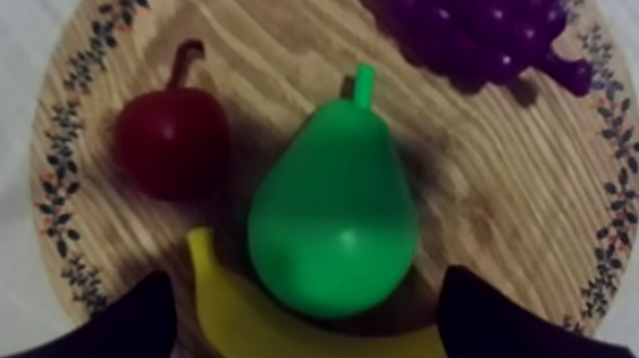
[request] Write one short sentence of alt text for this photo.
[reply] A gripper hovers over colorful toy fruit on a round wooden board with a leafy border.
[request] Say which is nearer to the lens: the point at column 204, row 47 or the pear at pixel column 334, row 218.
[reply] Closer: the pear at pixel column 334, row 218
[request] Between the small red fruit at pixel column 171, row 140 and the pear at pixel column 334, row 218, what's the distance?
[reply] approx 0.069 m
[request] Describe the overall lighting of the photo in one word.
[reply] Dim
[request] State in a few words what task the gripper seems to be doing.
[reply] Reaching for toy fruit
[request] From the camera's point of view, is the point at column 629, row 153 or the small red fruit at pixel column 171, row 140 farther away?
[reply] I think the point at column 629, row 153.
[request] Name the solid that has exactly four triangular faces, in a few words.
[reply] A tetrahedron
[request] Tell me the distance from the viewpoint to the grapes at pixel column 479, row 21.
[reply] The depth is 0.160 m.
